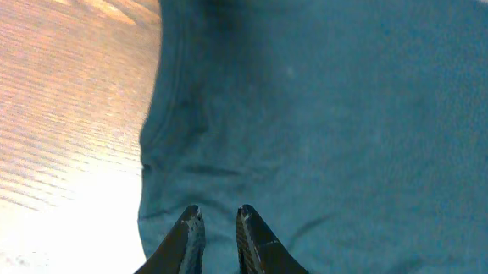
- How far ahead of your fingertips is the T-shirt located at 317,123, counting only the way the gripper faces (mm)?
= 188
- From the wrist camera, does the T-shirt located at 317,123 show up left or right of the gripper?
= right
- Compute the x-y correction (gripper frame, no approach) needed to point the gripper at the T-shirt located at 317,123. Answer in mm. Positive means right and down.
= (101, 55)
